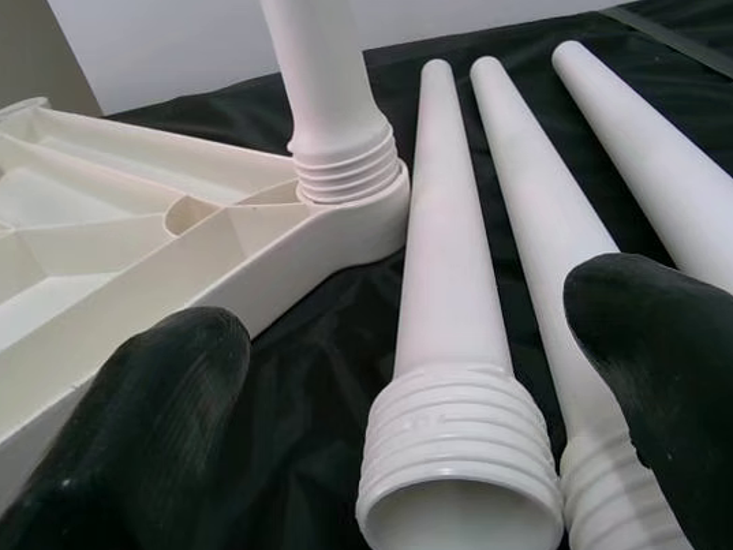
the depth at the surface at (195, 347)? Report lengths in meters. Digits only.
0.079

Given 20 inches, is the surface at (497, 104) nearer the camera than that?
Yep

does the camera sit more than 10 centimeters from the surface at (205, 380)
Nope

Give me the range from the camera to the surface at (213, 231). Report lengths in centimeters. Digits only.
21.6

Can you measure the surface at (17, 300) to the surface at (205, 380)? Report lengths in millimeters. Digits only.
215

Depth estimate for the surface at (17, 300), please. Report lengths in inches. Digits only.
9.7

